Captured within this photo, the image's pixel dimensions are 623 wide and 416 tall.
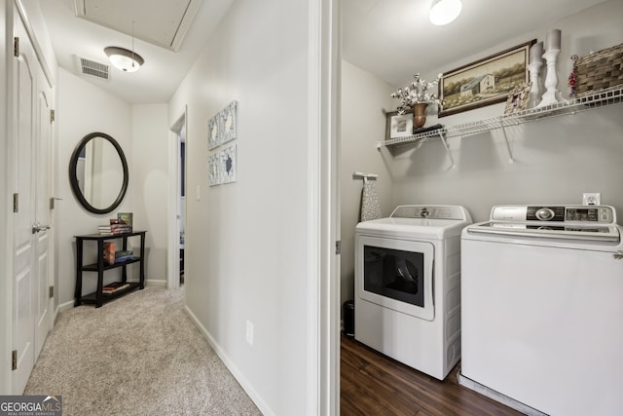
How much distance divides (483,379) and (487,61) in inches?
92.8

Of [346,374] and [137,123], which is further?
[137,123]

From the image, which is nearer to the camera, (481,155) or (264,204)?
(264,204)

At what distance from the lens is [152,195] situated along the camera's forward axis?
3.39m

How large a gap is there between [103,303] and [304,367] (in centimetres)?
281

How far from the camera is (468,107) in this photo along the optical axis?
218 centimetres

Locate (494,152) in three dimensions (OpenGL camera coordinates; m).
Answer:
(1.49, 0.45, -2.04)

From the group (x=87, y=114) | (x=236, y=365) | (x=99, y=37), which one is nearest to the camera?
(x=236, y=365)

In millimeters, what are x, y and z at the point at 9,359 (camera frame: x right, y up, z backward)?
(-1442, -720, -1190)

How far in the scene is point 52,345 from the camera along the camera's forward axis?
6.30 feet

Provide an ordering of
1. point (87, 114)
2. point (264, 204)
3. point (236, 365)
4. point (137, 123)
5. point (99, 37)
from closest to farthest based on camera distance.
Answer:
point (264, 204)
point (236, 365)
point (99, 37)
point (87, 114)
point (137, 123)

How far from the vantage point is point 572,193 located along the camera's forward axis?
169 cm

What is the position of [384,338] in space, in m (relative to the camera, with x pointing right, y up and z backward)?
(0.53, -0.95, -1.82)

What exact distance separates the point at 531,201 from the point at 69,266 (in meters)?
4.38

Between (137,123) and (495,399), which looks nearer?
(495,399)

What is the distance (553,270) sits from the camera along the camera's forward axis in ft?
4.14

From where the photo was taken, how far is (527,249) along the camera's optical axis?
1.34 m

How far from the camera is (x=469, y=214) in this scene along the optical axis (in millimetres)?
2123

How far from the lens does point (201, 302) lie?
2182 mm

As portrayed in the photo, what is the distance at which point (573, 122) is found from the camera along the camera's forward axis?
169 cm

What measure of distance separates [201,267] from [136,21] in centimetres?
192

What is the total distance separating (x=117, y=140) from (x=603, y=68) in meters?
4.44

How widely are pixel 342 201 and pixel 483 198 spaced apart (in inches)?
46.4
